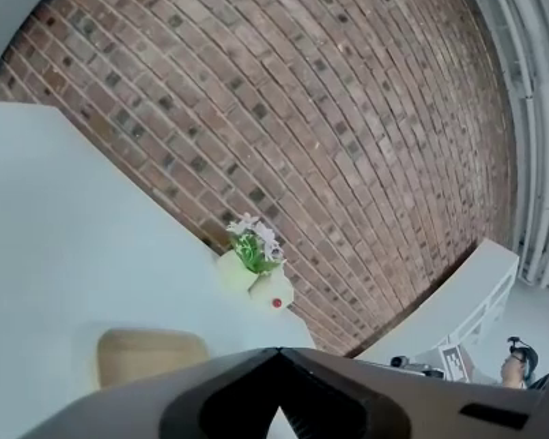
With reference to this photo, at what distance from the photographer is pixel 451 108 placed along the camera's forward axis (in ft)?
2.257

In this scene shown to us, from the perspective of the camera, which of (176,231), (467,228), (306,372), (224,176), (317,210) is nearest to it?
(306,372)

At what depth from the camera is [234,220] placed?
0.660 m

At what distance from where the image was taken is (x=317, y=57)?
1.795 ft

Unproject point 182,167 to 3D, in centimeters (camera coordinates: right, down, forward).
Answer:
(-26.6, -15.6, 57.4)

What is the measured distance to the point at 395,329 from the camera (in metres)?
0.991

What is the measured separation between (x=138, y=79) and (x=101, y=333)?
61.4 centimetres

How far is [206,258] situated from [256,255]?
0.148 m

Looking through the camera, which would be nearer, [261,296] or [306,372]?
[306,372]

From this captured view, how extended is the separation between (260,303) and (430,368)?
0.499 m

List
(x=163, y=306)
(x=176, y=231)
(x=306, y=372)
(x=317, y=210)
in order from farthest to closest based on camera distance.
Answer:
(x=317, y=210), (x=176, y=231), (x=163, y=306), (x=306, y=372)

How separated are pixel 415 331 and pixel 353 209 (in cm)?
83.5

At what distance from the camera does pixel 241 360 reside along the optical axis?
0.082 m

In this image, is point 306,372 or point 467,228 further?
point 467,228

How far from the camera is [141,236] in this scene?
406mm

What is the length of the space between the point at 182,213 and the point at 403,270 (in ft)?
3.412

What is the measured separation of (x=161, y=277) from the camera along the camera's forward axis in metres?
0.368

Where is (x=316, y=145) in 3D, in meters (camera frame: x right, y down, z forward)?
(0.130, -0.238, 0.638)

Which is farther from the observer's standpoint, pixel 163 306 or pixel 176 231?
pixel 176 231

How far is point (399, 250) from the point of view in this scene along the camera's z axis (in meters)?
0.873

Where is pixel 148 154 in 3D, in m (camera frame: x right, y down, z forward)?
(-0.358, -0.192, 0.537)

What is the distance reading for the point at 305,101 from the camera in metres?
0.586

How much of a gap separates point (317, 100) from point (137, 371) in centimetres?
74.3
